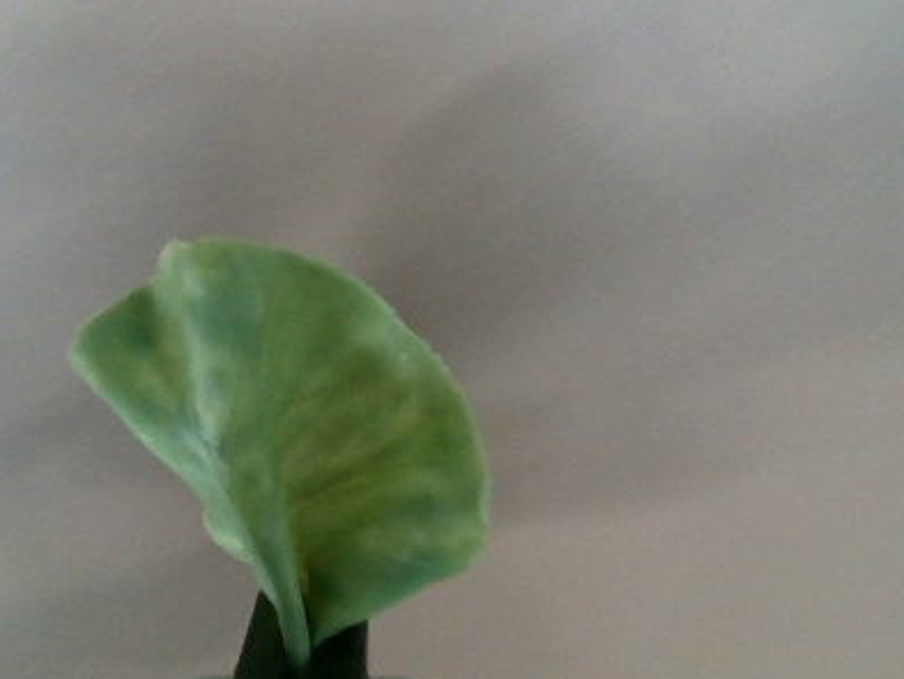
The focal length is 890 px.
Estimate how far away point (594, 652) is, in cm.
24.9
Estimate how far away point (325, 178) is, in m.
0.196
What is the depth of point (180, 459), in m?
0.148
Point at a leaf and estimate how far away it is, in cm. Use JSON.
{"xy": [256, 364], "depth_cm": 14.0}
